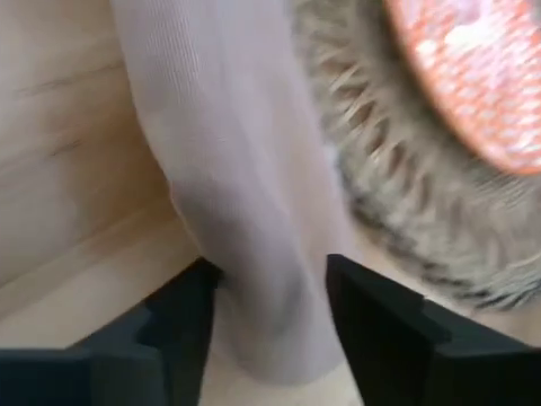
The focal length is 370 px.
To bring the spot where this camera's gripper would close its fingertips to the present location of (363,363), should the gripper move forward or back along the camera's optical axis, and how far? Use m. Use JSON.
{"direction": "back", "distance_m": 0.026}

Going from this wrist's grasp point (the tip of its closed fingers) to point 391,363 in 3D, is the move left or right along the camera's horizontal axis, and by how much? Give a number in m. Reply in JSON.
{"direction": "right", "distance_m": 0.023}

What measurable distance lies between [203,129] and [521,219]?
26.9 cm

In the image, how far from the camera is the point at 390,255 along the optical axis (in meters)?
0.194

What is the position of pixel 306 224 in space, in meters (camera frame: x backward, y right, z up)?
(-0.153, 0.014, -0.009)

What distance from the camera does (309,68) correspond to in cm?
18.3

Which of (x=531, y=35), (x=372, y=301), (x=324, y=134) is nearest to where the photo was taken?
(x=372, y=301)

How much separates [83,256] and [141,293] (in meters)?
0.022

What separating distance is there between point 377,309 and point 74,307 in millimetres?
87

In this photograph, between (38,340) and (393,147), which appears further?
(393,147)

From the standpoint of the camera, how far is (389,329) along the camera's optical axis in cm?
7.2

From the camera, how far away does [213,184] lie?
0.331 feet

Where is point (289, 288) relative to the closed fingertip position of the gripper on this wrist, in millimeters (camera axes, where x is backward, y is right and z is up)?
(-8, 5, -7)

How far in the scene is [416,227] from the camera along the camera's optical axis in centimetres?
20.3

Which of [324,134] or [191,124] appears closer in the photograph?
[191,124]

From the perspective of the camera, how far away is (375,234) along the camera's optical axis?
7.48 inches

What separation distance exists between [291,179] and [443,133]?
13.9cm

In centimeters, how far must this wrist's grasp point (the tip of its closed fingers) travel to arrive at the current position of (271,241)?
0.8

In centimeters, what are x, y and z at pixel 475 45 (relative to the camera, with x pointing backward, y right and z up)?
(-28.0, 14.9, 11.5)

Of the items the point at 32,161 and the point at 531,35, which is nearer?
the point at 32,161

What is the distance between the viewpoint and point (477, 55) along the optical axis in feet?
0.914

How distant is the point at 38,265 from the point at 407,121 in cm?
20.4

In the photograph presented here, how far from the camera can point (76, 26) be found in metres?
0.125

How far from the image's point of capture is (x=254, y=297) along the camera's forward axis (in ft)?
0.369

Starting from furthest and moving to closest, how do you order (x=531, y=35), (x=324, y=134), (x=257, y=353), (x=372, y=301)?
(x=531, y=35) > (x=324, y=134) > (x=257, y=353) > (x=372, y=301)

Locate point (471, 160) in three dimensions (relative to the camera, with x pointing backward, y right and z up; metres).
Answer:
(-0.251, 0.132, 0.028)

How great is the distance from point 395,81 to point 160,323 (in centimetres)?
21.0
